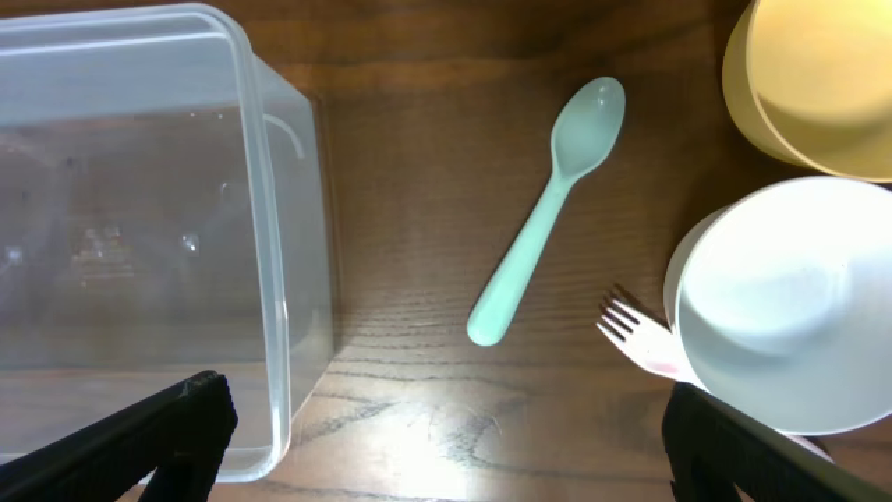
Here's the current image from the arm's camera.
Operator: Tell me whether the jaws would still fall short of the container at (165, 285) once pushed 8 centimeters along their axis.
Options: No | Yes
Robot: Yes
Operator: Tell me whether the jaws would still fall short of the spoon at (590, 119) once pushed 7.4 centimeters along their axis.
Options: No | Yes
Robot: Yes
Operator: Tell me whether the jaws would still fall short of the white bowl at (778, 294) once pushed 6.8 centimeters along their axis.
Options: No | Yes
Robot: Yes
Operator: Exercise: find the lateral displacement from the fingertips to the white bowl.
Options: left: 19 centimeters | right: 19 centimeters
Robot: right: 19 centimeters
Operator: Distance and direction, both horizontal and vertical, from the gripper's aim to the spoon?
Options: right: 8 centimeters, then down: 3 centimeters | left: 8 centimeters, then down: 3 centimeters | right: 8 centimeters, then up: 3 centimeters | left: 8 centimeters, then up: 3 centimeters
Robot: right: 8 centimeters, then up: 3 centimeters
Operator: By how much, and which way, is the container at (165, 285) off to the side of the gripper?
Options: left: 18 centimeters | right: 18 centimeters
Robot: left: 18 centimeters
